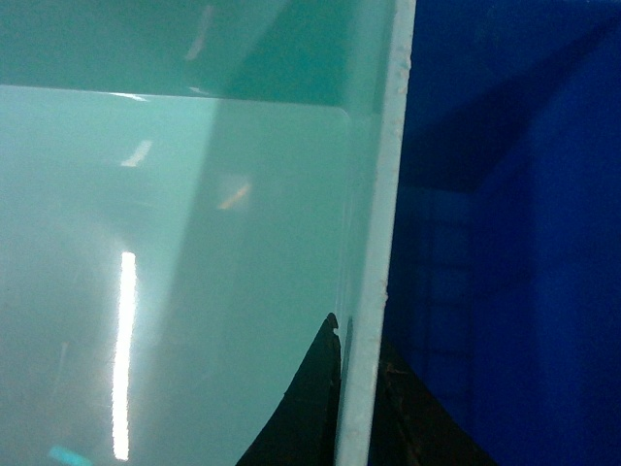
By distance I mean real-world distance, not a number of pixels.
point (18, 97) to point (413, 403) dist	208 mm
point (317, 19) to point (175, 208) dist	91 mm
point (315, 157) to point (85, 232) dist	101 mm
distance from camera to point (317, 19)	127 mm
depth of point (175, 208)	163 mm
